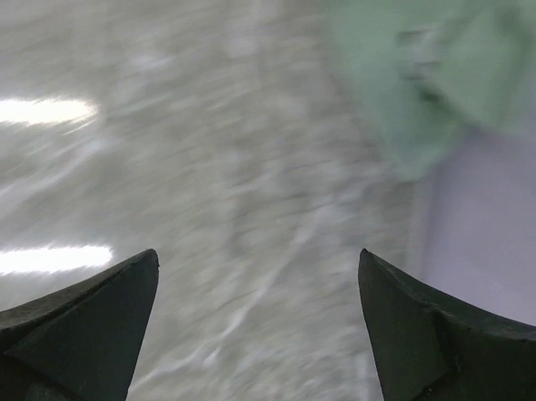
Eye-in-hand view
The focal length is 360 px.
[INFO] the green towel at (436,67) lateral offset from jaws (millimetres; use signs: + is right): +131
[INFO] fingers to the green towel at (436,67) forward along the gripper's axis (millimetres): 178
